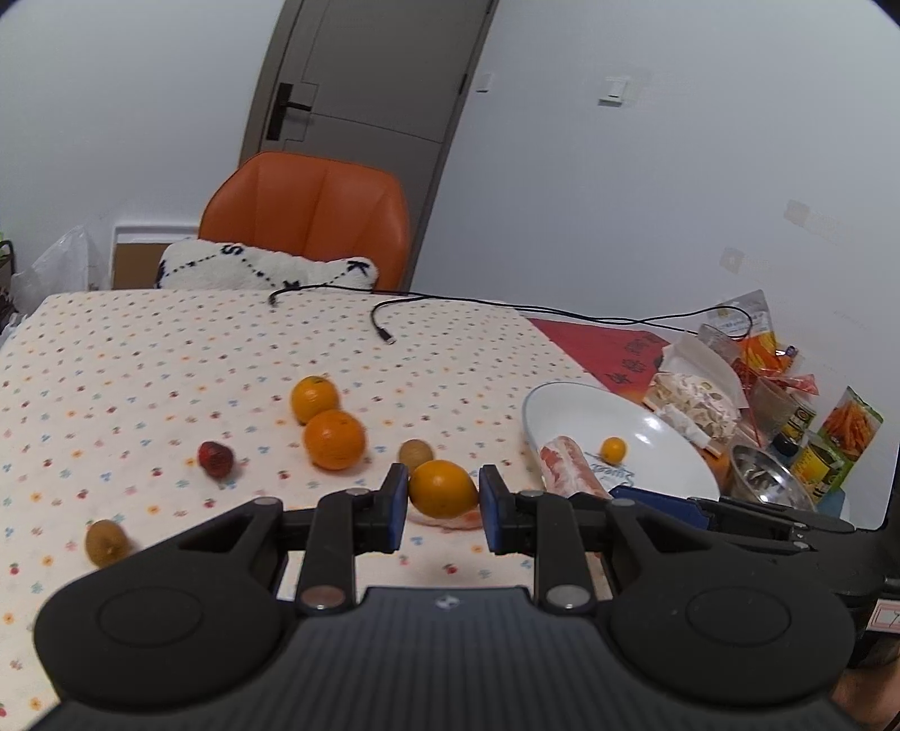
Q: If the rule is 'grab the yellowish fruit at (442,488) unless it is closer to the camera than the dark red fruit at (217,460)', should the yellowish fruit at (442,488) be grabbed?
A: No.
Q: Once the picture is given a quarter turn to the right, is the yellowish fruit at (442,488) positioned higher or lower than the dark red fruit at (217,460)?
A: Lower.
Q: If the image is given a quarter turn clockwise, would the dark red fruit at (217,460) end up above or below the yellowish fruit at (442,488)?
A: Above.
